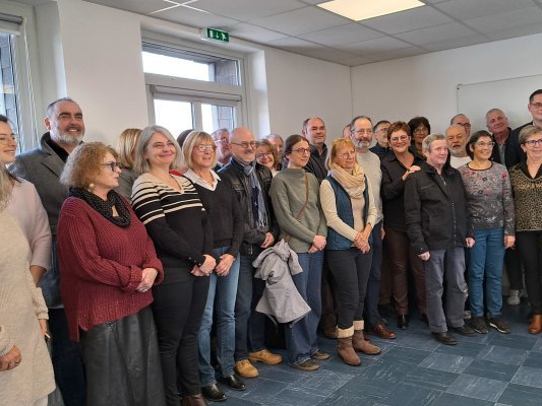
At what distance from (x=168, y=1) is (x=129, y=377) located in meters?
2.94

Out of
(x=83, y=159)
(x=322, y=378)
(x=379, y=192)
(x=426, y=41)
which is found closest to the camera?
(x=83, y=159)

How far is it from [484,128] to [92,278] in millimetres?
5259

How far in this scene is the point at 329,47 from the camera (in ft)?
19.1

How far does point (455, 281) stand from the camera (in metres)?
3.67

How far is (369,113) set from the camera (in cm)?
697

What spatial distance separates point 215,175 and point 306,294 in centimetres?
103

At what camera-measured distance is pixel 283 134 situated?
5.91m

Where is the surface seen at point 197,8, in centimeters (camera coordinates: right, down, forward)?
(-61, -162, 422)

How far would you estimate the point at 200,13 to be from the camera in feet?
14.3

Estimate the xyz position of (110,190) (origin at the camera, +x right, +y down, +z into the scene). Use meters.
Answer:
(-0.75, -0.06, 2.40)

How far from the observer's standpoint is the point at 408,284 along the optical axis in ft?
14.0

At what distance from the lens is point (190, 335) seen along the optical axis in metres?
2.69

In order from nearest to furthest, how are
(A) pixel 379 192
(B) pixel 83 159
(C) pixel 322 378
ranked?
1. (B) pixel 83 159
2. (C) pixel 322 378
3. (A) pixel 379 192

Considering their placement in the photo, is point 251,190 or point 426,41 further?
point 426,41

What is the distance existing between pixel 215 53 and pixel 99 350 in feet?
12.8

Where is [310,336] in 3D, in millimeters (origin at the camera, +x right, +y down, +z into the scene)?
(274, 917, 3413)

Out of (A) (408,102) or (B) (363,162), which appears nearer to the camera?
(B) (363,162)

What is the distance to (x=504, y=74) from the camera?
5.77m

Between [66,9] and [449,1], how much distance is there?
10.2ft

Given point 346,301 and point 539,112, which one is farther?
point 539,112

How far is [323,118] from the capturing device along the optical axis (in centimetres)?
659

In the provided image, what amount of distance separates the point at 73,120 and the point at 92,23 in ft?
4.92
